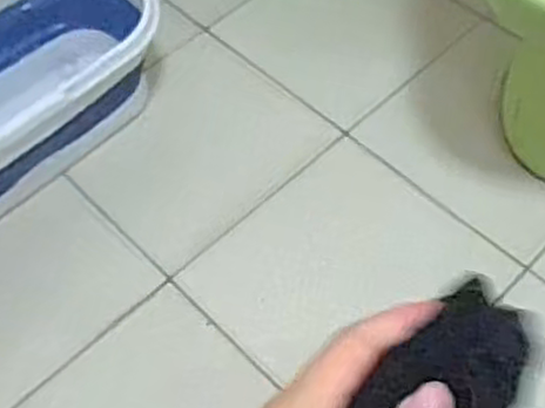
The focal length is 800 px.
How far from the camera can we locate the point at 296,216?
1.009 metres

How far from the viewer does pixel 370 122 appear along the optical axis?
1071 mm

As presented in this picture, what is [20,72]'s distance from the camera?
3.567 feet

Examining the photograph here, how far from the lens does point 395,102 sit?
41.95 inches

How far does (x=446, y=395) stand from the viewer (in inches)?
12.56

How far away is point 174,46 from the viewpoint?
3.805 ft

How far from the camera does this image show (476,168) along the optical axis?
1.047 meters

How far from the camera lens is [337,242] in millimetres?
973
